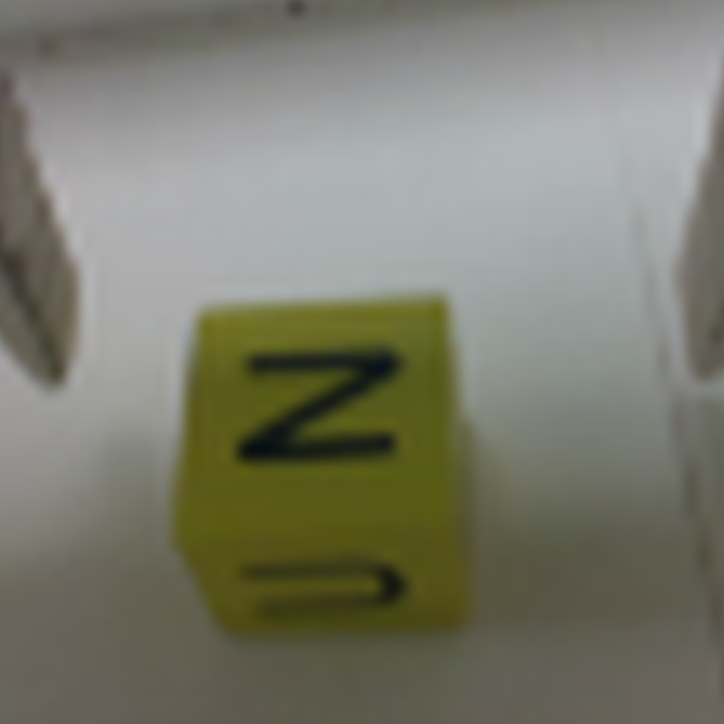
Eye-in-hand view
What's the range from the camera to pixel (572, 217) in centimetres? 22.8 cm
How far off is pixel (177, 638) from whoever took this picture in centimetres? 20.1 cm
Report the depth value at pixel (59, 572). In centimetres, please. 20.8 cm
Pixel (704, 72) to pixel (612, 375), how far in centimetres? 6.3 cm
